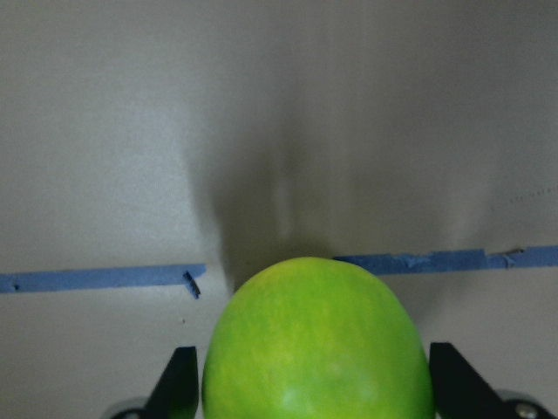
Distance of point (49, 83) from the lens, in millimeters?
Approximately 132 mm.
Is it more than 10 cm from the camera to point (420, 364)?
yes
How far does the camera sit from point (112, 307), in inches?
6.8 in from the camera.
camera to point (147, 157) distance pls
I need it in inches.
5.6 in.
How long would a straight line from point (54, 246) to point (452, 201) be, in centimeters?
Looks like 15.3 cm.
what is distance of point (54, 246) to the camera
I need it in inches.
About 6.3 in.
